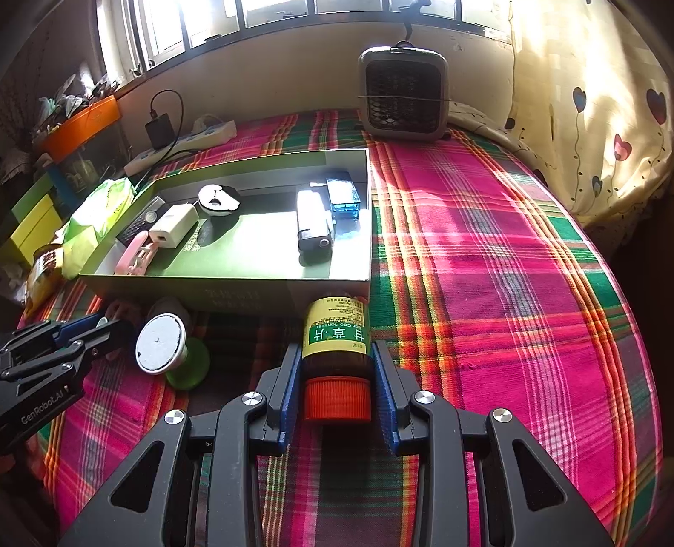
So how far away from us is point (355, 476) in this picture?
approx. 3.5 inches

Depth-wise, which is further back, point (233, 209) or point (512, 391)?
point (233, 209)

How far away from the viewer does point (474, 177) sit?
approx. 9.6 inches

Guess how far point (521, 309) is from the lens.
approx. 5.3 inches

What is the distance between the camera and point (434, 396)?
approx. 3.0 inches

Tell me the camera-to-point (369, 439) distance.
approx. 3.9 inches

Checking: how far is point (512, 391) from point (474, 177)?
approx. 8.8 inches

